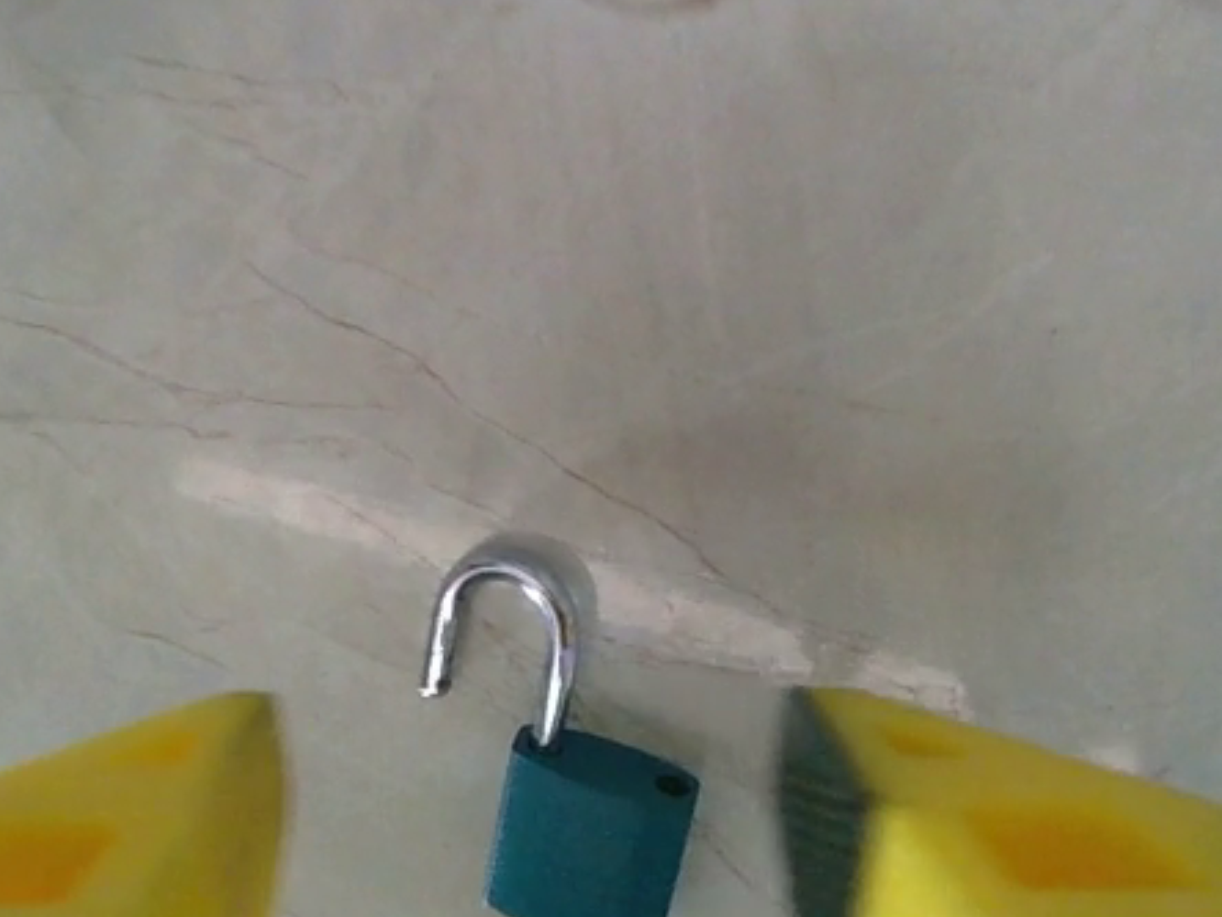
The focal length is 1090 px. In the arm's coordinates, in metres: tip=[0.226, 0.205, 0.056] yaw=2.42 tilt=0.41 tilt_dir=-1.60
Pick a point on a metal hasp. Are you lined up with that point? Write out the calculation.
Metal hasp: pixel (513, 557)
Going straight down, the gripper lands at: (630, 558)
Gap right in the image ≈ -0.016 m
Gap up in the image ≈ -0.001 m
Image right, in the arm's axes = (cos(yaw), sin(yaw)) = (cos(2.42), sin(2.42)) = (-0.751, 0.661)
Image up, in the arm's axes = (-sin(yaw), cos(yaw)) = (-0.661, -0.751)
Move = gap right × image right + gap up × image up = -0.016 × (-0.751, 0.661) + (-0.001) × (-0.661, -0.751) = (0.013, -0.010) m
Goal = tip + move = (0.226, 0.205) + (0.013, -0.010) = (0.239, 0.195) m
Distance to move = √(0.013² + (-0.010)²) = 0.016 m
Lined up (within 0.02 m)? 0.016 < 0.02, so yes
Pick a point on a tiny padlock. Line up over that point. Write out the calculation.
Tiny padlock: pixel (593, 810)
Going straight down, the gripper lands at: (630, 558)
Gap right in the image ≈ -0.004 m
Gap up in the image ≈ -0.030 m
Image right, in the arm's axes = (cos(yaw), sin(yaw)) = (cos(2.42), sin(2.42)) = (-0.751, 0.661)
Image up, in the arm's axes = (-sin(yaw), cos(yaw)) = (-0.661, -0.751)
Move = gap right × image right + gap up × image up = -0.004 × (-0.751, 0.661) + (-0.030) × (-0.661, -0.751) = (0.023, 0.020) m
Goal = tip + move = (0.226, 0.205) + (0.023, 0.020) = (0.249, 0.225) m
Distance to move = √(0.023² + 0.020²) = 0.030 m
Already lined up (within 0.02 m)? 0.030 ≥ 0.02, so no
